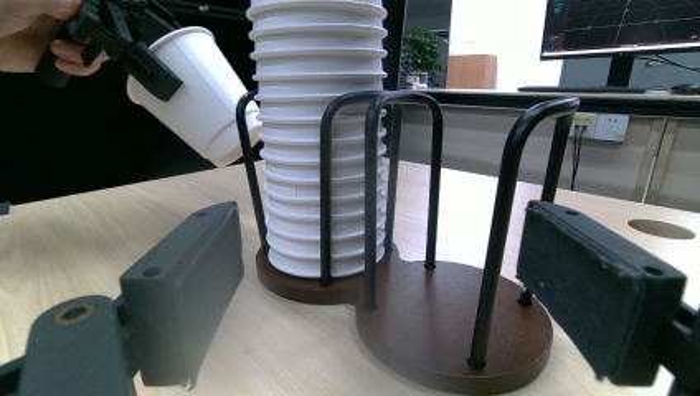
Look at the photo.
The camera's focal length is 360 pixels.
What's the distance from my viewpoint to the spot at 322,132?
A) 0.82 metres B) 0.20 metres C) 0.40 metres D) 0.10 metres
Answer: B)
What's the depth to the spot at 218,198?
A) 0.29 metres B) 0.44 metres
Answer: B)
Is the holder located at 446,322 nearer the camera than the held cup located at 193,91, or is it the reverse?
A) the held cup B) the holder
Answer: B)
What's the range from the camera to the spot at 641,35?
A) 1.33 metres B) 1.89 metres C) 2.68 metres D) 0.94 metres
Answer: A)
